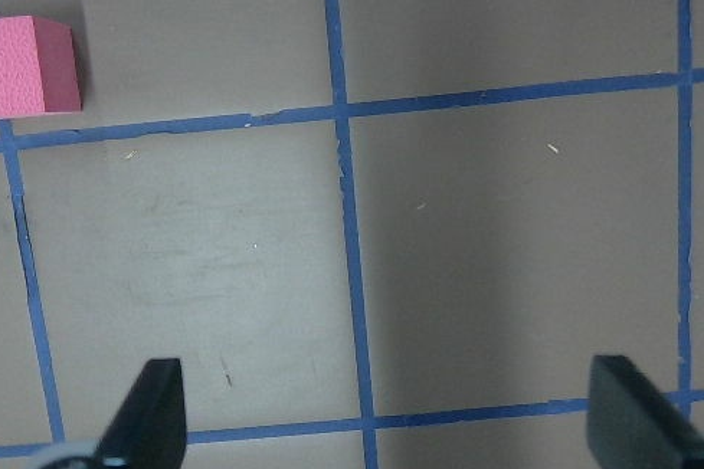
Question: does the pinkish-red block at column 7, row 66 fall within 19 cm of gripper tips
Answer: no

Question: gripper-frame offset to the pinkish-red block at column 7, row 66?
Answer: left: 21.9 cm, up: 6.9 cm and forward: 26.8 cm

